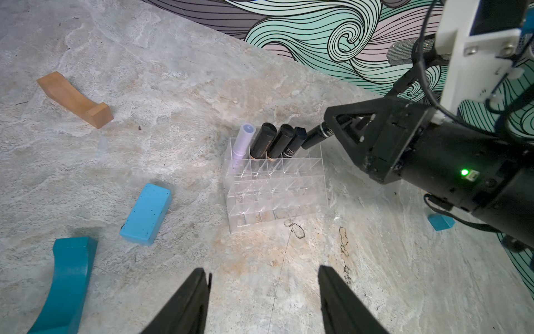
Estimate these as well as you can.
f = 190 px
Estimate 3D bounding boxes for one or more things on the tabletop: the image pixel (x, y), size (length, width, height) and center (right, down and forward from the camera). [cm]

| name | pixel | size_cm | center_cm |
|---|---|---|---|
| wooden arch block | [54, 84] | [8.5, 2.7, 2.4] | [-24.7, -7.7, 24.2] |

